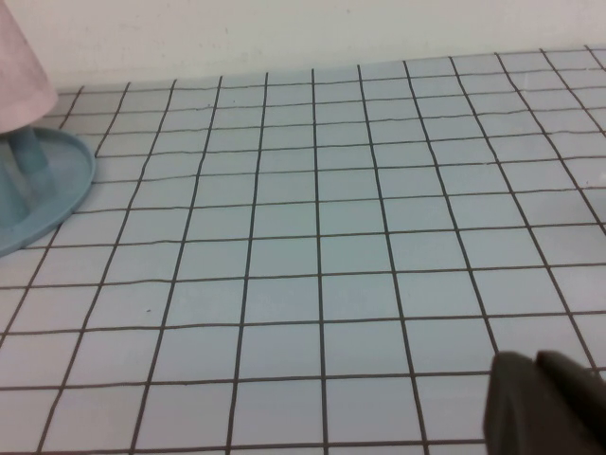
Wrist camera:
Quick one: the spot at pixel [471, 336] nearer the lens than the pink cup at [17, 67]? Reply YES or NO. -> YES
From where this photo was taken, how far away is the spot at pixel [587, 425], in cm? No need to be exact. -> It's 9 cm away.
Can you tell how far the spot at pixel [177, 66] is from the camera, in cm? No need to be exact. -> I'd estimate 57 cm.
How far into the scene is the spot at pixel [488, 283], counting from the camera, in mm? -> Around 351 mm.
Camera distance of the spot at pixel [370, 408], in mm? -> I'd estimate 291 mm.
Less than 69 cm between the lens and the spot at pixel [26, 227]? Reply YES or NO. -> YES
